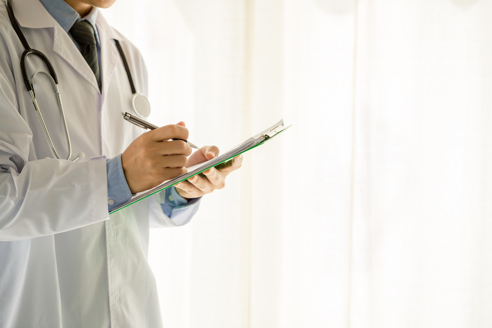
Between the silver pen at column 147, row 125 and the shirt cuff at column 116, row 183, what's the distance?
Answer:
0.108 metres.
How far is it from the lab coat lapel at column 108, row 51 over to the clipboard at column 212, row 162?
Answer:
0.422 metres.
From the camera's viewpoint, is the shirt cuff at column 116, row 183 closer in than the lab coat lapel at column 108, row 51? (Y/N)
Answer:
Y.
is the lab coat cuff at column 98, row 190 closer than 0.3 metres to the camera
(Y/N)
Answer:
N.
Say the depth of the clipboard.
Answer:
0.583 metres.
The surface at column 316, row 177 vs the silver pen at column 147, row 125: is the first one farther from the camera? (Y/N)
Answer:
Y.
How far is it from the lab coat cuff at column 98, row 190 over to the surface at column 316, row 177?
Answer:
0.694 metres.
